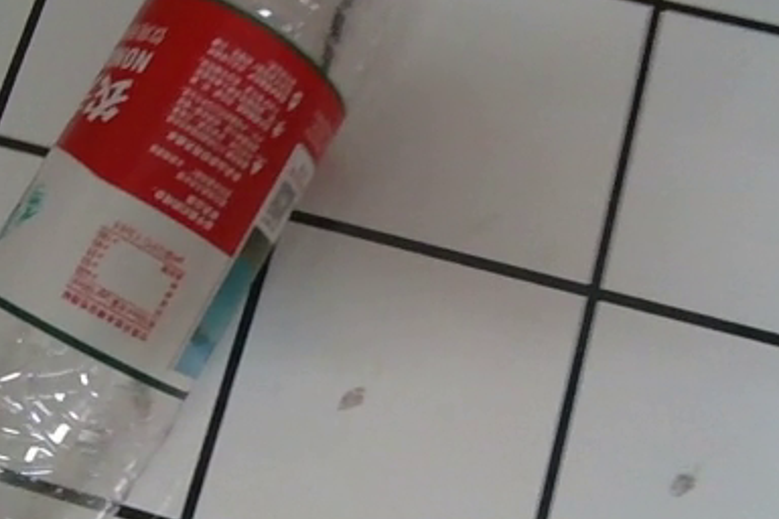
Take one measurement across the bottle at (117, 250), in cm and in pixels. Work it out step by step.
Real size ≈ 5.9 cm
Opposite edges: (22, 197), (232, 316)
Size in pixels = √((232 − 22)² + (316 − 197)²) = 241 px
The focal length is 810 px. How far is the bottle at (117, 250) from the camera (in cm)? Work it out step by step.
Distance from the camera = focal length × real size / size in pixels = 810 × 5.9 / 241 = 19.8 cm
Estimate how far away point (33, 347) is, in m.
0.185
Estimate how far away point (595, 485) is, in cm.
23.3
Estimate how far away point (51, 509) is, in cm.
20.9
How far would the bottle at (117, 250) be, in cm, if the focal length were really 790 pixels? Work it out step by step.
Distance from the camera = focal length × real size / size in pixels = 790 × 5.9 / 241 = 19.3 cm
